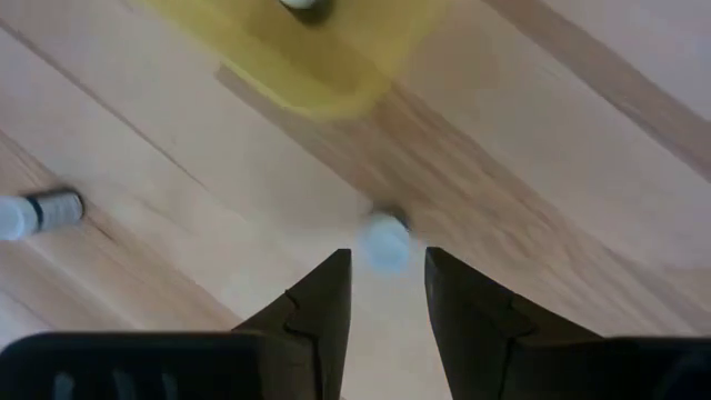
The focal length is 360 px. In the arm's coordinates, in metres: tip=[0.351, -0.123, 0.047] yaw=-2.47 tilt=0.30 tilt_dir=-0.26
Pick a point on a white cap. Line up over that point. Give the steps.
White cap: at (18, 216)
Going straight down, the gripper lands at: (402, 234)
Error right in the image ≈ -0.153 m
Error up in the image ≈ 0.010 m
Image right, in the arm's axes = (cos(yaw), sin(yaw)) = (cos(-2.47), sin(-2.47)) = (-0.783, -0.622)
Image up, in the arm's axes = (-sin(yaw), cos(yaw)) = (0.622, -0.783)
Move = error right * image right + error up * image up = -0.153 * (-0.783, -0.622) + 0.010 * (0.622, -0.783) = (0.126, 0.087) m
Goal = tip + move = (0.351, -0.123) + (0.126, 0.087) = (0.477, -0.036) m
Distance to move = sqrt(0.126^2 + 0.087^2) = 0.153 m
Lined up before moving (within 0.02 m)? 0.153 >= 0.02, so no
